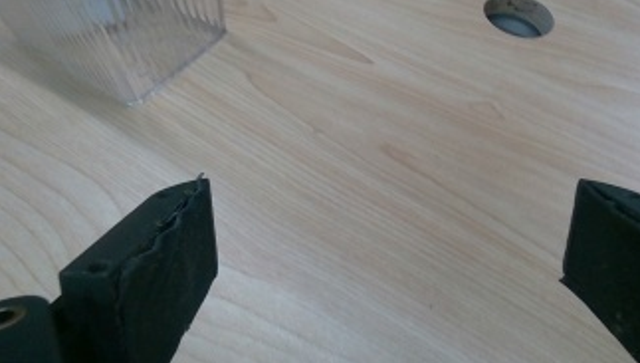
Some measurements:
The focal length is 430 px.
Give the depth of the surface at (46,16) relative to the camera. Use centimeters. I'd estimate 21.0 centimeters.
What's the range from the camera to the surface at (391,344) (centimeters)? Roughly 17.5 centimeters from the viewpoint.
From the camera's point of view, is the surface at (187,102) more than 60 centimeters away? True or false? False.
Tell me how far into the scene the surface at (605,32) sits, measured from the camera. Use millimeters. Looks like 283 millimeters.
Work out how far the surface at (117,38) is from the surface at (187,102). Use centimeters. About 4.7 centimeters.
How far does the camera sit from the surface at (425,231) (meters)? Its depth is about 0.202 meters.
